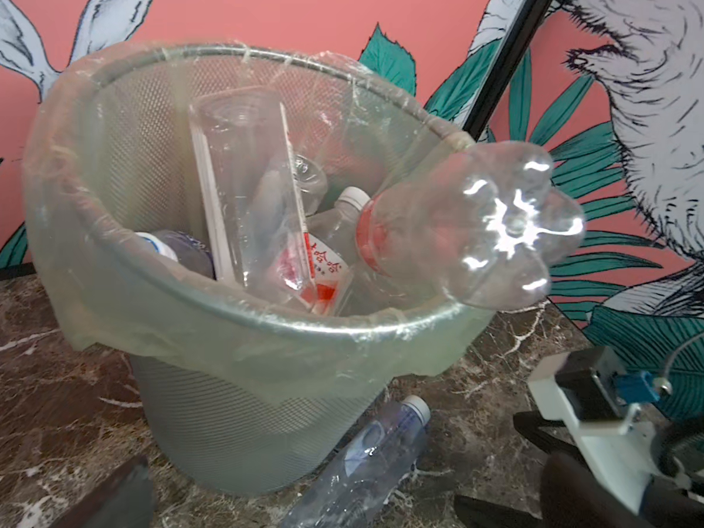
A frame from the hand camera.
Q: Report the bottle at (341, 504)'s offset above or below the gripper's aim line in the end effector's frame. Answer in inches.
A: It's 11.1 inches down.
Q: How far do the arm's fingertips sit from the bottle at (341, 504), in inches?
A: The gap is 13.0 inches.
